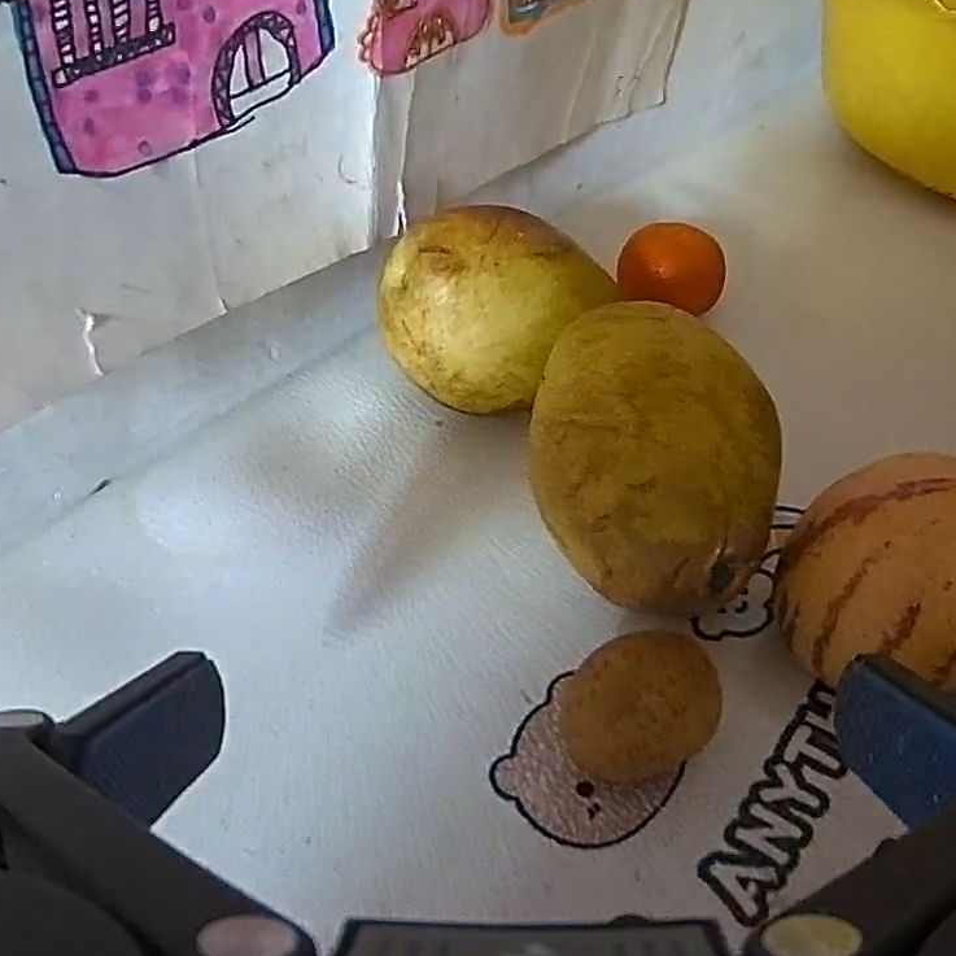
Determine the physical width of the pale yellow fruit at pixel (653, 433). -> 50 millimetres
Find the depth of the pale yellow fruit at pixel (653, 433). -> 178 millimetres
